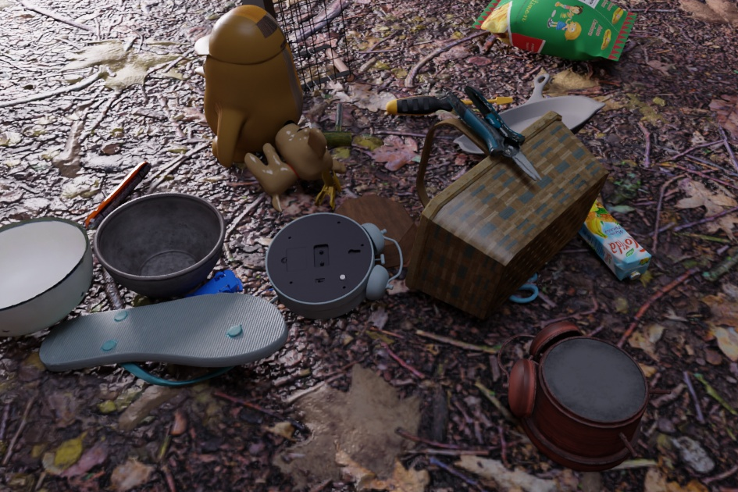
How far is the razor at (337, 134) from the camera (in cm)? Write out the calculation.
Edges: (337, 103), (351, 145)
Actual size across the line of sight ~ 6.6 cm
Apparent size = sqrt((351 - 337)**2 + (145 - 103)**2) = 44 px
Focal length ~ 720 px
Distance from the camera = focal length * actual size / apparent size = 720 * 6.6 / 44 = 108.0 cm
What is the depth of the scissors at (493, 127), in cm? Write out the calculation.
Edges: (451, 92), (536, 180)
Actual size across the line of sight ~ 13.6 cm
Apparent size = sqrt((536 - 451)**2 + (180 - 92)**2) = 122 px
Distance from the camera = focal length * actual size / apparent size = 720 * 13.6 / 122 = 80.3 cm
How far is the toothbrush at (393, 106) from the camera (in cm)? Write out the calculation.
Edges: (385, 104), (511, 103)
Actual size across the line of sight ~ 19.5 cm
Apparent size = sqrt((511 - 385)**2 + (104 - 103)**2) = 126 px
Distance from the camera = focal length * actual size / apparent size = 720 * 19.5 / 126 = 111.4 cm
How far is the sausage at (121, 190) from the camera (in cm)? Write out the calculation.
Edges: (150, 163), (86, 228)
Actual size across the line of sight ~ 12.0 cm
Apparent size = sqrt((150 - 86)**2 + (228 - 163)**2) = 91 px
Distance from the camera = focal length * actual size / apparent size = 720 * 12.0 / 91 = 94.9 cm
